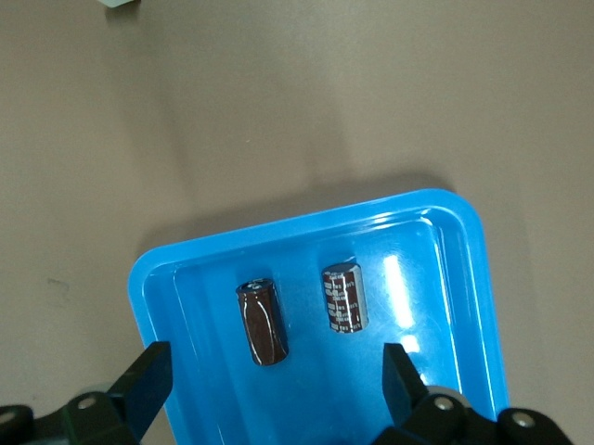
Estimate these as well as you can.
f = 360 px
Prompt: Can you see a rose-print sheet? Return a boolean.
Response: false

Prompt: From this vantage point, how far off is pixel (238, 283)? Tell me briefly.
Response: Depth: 296 millimeters.

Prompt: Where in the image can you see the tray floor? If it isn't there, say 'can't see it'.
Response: (307, 398)

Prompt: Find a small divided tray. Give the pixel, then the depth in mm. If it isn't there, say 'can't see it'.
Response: can't see it

